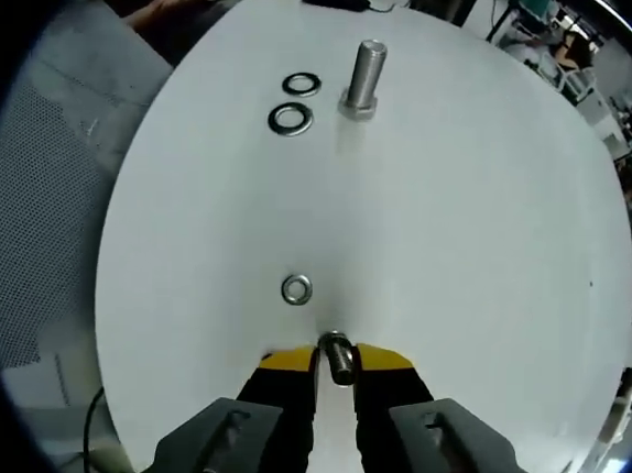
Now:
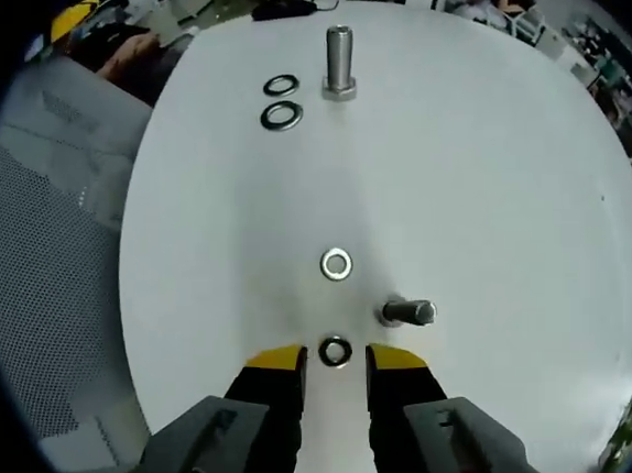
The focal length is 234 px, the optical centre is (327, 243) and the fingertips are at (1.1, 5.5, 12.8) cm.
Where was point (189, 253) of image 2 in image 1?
[169, 236]
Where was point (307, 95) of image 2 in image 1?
[324, 103]
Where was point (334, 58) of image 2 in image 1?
[360, 75]
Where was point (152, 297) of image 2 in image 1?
[129, 267]
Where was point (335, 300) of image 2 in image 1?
[288, 321]
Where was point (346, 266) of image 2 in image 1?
[306, 294]
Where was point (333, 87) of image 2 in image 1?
[351, 104]
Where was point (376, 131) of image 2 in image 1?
[380, 163]
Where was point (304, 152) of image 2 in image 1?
[303, 164]
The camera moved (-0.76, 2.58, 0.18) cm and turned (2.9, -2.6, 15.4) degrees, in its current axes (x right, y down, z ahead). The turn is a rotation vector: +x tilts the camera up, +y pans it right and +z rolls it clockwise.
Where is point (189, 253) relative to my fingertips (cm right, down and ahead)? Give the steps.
Match in image 1: (169, 236)
Lens distortion: too large to triangulate
Estimated depth ≈ 14.5 cm
Right of the camera ≈ -9.8 cm
Down from the camera ≈ 0.7 cm
Offset = (right, down, depth) − fingertips = (-9.8, 0.7, 14.5) − (1.1, 5.5, 12.8) = (-10.9, -4.8, 1.7) cm
Between the fingers? no
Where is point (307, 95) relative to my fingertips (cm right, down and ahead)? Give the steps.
Match in image 1: (324, 103)
Lens distortion: too large to triangulate
Estimated depth ≈ 17.9 cm
Right of the camera ≈ -1.8 cm
Down from the camera ≈ -13.3 cm
Offset = (right, down, depth) − fingertips = (-1.8, -13.3, 17.9) − (1.1, 5.5, 12.8) = (-2.9, -18.8, 5.1) cm
Between the fingers? no
